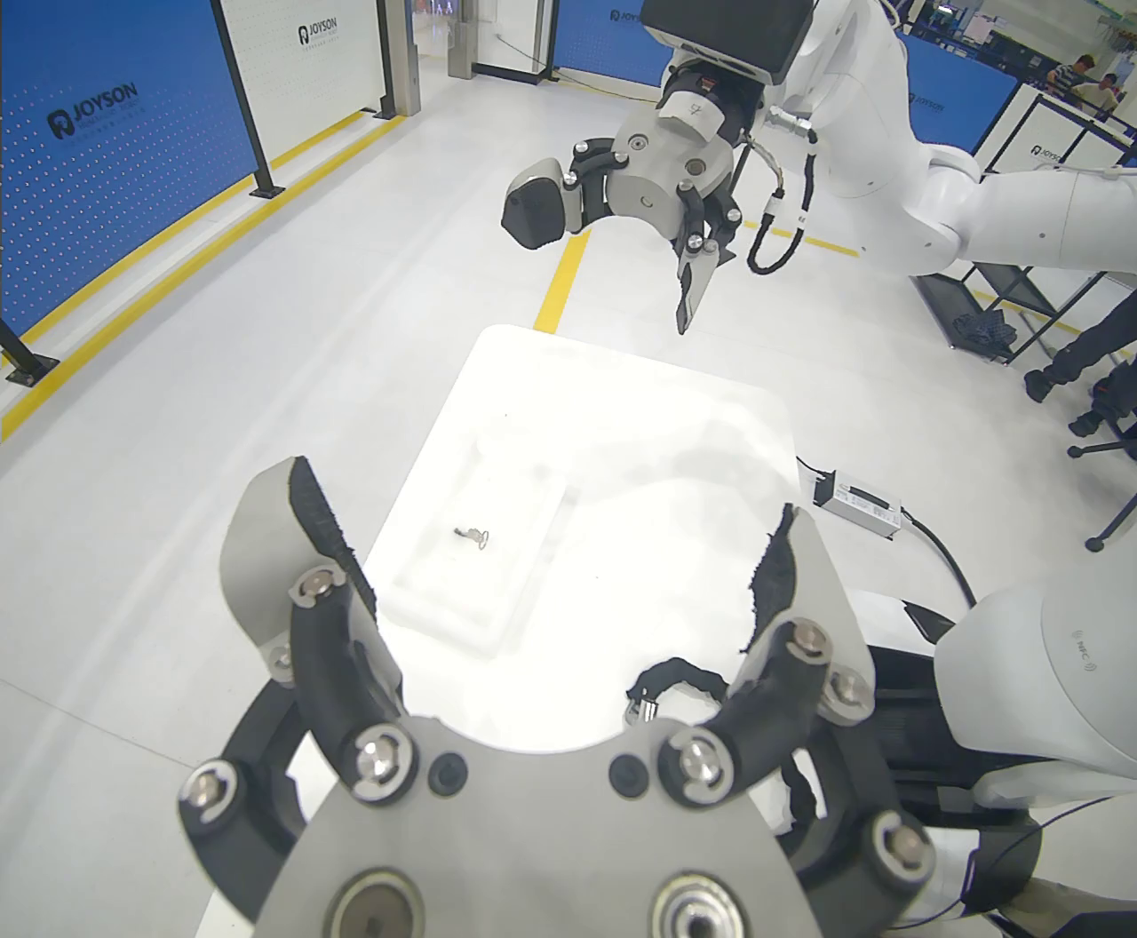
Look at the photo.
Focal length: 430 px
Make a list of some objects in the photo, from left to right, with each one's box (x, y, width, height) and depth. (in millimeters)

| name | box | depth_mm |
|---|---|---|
| white partition panel | [221, 0, 164, 161] | 2196 |
| clear plastic tray | [378, 448, 188, 207] | 519 |
| white partition panel | [476, 0, 77, 74] | 3632 |
| blue partition panel | [553, 0, 119, 86] | 3738 |
| white power adapter | [814, 470, 88, 69] | 1422 |
| blue partition panel | [902, 36, 116, 117] | 3366 |

